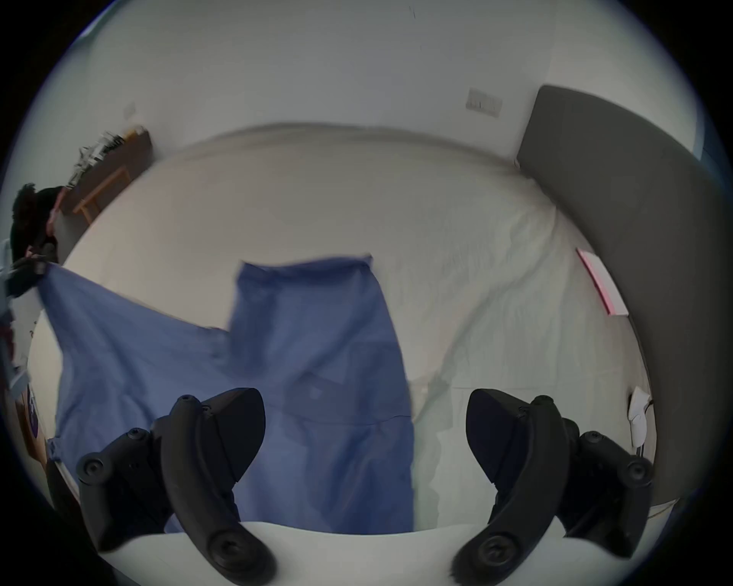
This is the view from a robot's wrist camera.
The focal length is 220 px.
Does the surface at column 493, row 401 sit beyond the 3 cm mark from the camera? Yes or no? yes
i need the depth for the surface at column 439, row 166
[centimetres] ~54.9 cm
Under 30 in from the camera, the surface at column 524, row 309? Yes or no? yes
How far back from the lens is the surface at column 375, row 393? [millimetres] ~194 mm
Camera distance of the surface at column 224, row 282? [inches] ~10.2 in
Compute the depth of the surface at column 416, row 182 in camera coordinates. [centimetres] ~46.2 cm
